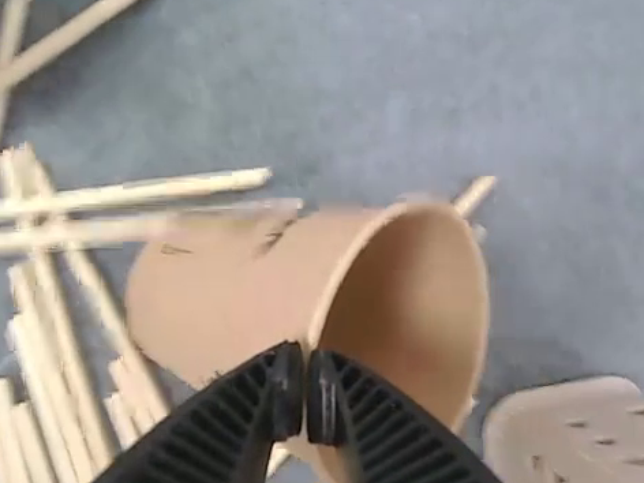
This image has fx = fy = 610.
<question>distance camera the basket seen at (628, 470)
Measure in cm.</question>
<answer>18.1cm</answer>
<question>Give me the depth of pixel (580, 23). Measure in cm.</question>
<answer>25.0cm</answer>
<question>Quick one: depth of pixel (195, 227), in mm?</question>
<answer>214mm</answer>
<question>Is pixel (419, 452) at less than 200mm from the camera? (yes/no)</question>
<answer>Yes</answer>
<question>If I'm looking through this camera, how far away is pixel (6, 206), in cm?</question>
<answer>21.5cm</answer>
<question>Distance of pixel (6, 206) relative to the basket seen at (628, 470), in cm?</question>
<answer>21.8cm</answer>
